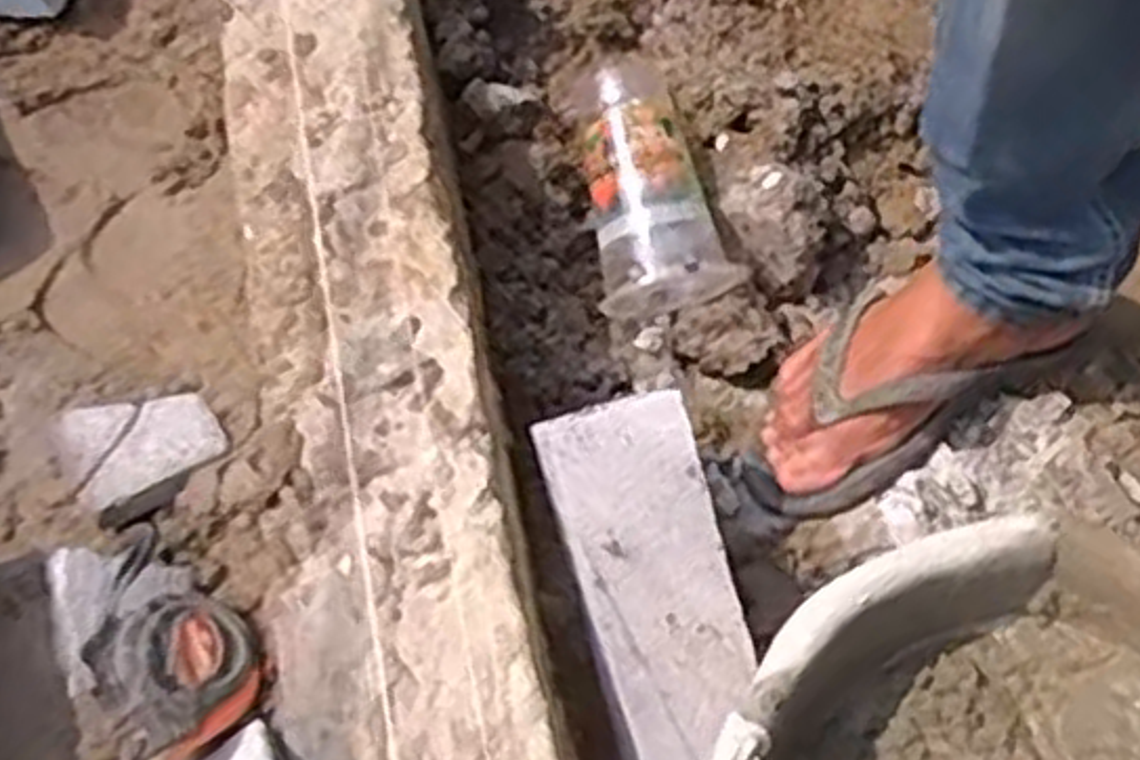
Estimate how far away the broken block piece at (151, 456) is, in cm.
64.8
